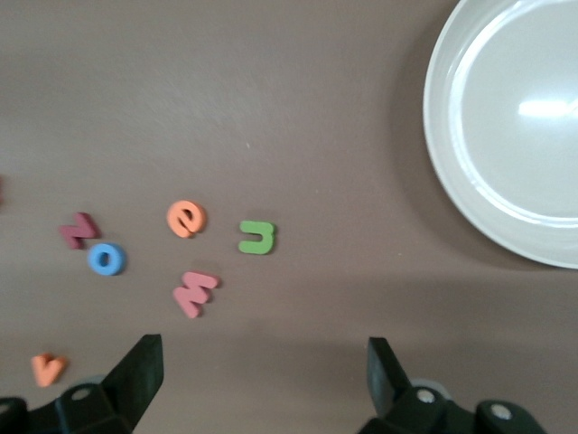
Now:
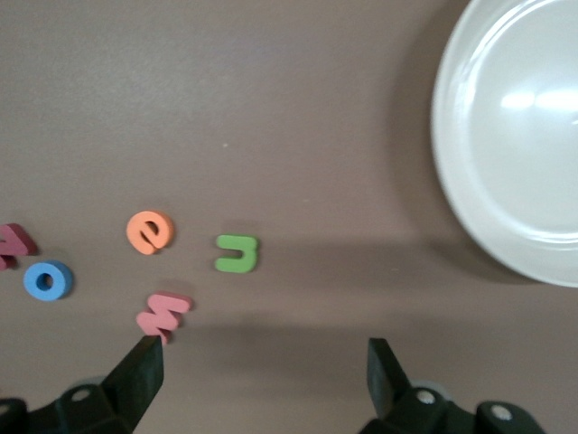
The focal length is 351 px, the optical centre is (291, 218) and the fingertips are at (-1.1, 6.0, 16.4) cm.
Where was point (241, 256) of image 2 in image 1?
[260, 240]
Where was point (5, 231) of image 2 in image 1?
[77, 217]
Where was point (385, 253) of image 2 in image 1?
[390, 238]
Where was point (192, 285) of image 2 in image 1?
[220, 264]
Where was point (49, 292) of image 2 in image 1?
[106, 268]
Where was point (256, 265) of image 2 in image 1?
[273, 247]
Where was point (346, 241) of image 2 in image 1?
[353, 228]
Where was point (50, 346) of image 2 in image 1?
[105, 315]
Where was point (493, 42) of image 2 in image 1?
[482, 45]
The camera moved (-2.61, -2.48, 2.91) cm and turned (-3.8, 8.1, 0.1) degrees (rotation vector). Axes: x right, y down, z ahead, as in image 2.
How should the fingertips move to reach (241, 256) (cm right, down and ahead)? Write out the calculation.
Same point in image 1: (260, 240)
Lens distortion: small
With the camera's turn undone = (260, 240) rotated by (3.8, -8.1, -0.1) degrees = (209, 217)
Disparity in y = 217 - 256 = -39 px
Pixels from centre = 217 - 218 = -1 px
Depth = (focal length * move down - pixels from centre * move ahead) / disparity = (351 * (-2.48) - (-1) * 2.91) / (-39) = (-870.48 - (-2.91)) / (-39) = -867.57 / (-39) = 22.2 cm
Right of the camera = (x - centre x) * depth / focal length = (241 - 291) * 22.2 / 351 = -3.2 cm
Down from the camera = (y - centre y) * depth / focal length = (256 - 218) * 22.2 / 351 = 2.4 cm
From the fingertips = (right, down, depth) - fingertips = (-3.2, 2.4, 22.2) - (-1.1, 6.0, 16.4) = (-2.1, -3.6, 5.8) cm
Between the fingers? no
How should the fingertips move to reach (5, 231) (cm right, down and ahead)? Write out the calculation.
Same point in image 1: (77, 217)
Lens distortion: small
With the camera's turn undone = (77, 217) rotated by (3.8, -8.1, -0.1) degrees = (1, 193)
Disparity in y = 193 - 231 = -38 px
Pixels from centre = 193 - 218 = -25 px
Depth = (focal length * move down - pixels from centre * move ahead) / disparity = (351 * (-2.48) - (-25) * 2.91) / (-38) = (-870.48 - (-72.75)) / (-38) = -797.73 / (-38) = 21.0 cm
Right of the camera: about -17.3 cm
Down from the camera: about 0.8 cm
From the fingertips = (right, down, depth) - fingertips = (-17.3, 0.8, 21.0) - (-1.1, 6.0, 16.4) = (-16.2, -5.2, 4.6) cm
Between the fingers? no
